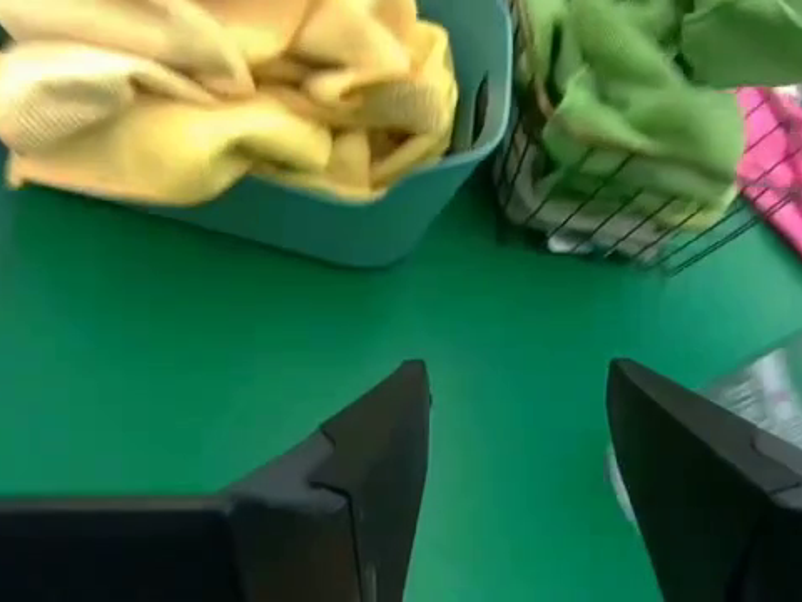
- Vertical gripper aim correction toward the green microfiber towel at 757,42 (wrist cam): up
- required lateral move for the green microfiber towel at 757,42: right
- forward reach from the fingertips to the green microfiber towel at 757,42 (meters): 0.206
